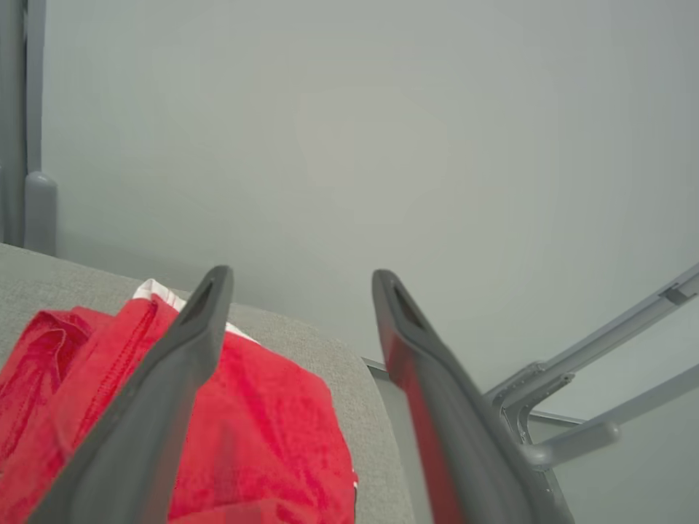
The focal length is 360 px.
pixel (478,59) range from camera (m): 0.448
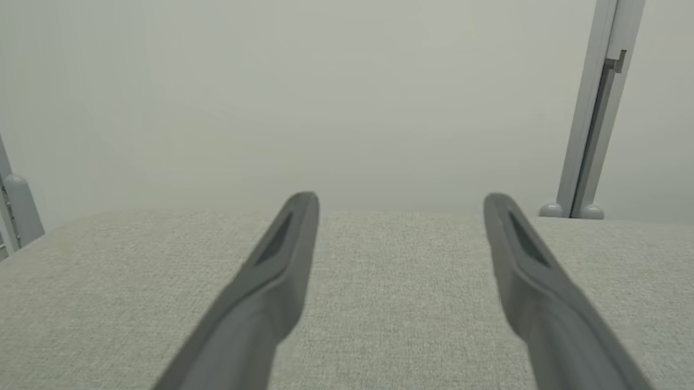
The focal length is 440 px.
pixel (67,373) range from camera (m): 0.285
